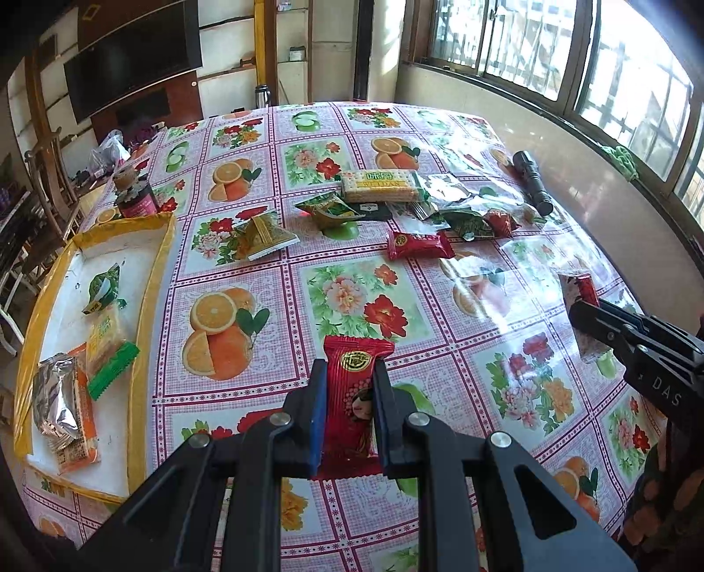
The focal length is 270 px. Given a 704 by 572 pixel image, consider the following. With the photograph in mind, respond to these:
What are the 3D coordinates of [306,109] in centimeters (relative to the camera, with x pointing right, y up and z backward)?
(-8.2, 35.6, -42.1)

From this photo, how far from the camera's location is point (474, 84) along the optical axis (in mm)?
1046

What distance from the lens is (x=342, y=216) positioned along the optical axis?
26.9 cm

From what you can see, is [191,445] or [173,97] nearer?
[191,445]

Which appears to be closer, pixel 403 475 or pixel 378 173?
pixel 403 475

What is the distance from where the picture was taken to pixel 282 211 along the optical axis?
30.4cm

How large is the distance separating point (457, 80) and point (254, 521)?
1.864m

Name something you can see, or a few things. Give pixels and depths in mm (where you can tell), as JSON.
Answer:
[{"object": "silver foil pack", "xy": [55, 401]}, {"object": "red snack packet", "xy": [352, 392], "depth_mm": 107}, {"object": "orange pack", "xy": [81, 445]}, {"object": "yellow-green triangular packet", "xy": [262, 236], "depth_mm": 244}, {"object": "tablecloth", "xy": [264, 273], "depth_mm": 248}, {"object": "dark red packet", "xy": [499, 222], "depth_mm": 278}]

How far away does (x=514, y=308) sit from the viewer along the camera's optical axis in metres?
0.236

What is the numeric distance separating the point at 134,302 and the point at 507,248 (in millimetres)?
428

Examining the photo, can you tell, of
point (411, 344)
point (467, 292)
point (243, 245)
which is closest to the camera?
point (411, 344)

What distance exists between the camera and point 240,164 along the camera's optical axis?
1.145ft

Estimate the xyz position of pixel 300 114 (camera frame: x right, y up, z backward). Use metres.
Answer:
(-0.089, 0.333, -0.407)

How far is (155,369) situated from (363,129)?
0.443m

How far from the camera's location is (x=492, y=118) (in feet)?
3.524

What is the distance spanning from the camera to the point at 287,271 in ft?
0.818

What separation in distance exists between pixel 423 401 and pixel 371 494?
0.077 meters

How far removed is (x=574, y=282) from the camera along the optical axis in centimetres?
13.5
